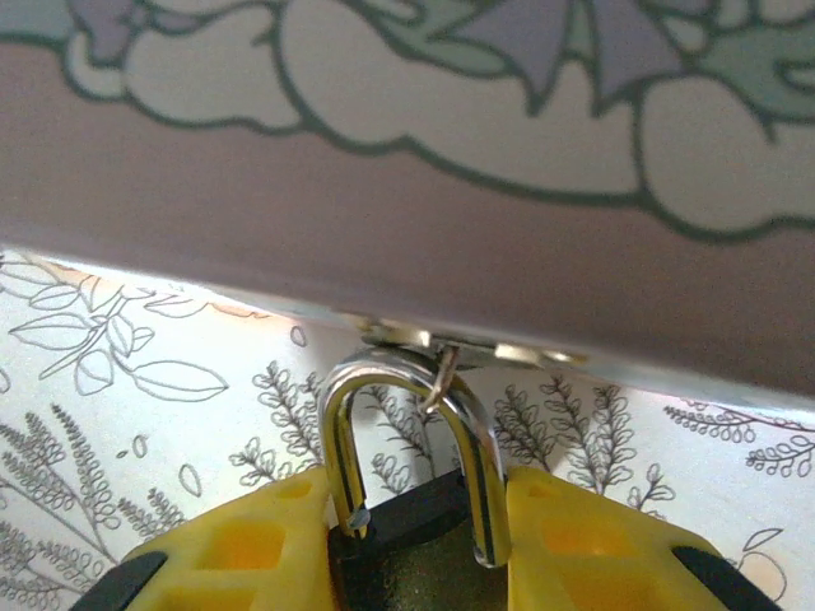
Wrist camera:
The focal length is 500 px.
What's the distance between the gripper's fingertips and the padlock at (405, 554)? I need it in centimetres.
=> 1.5 centimetres
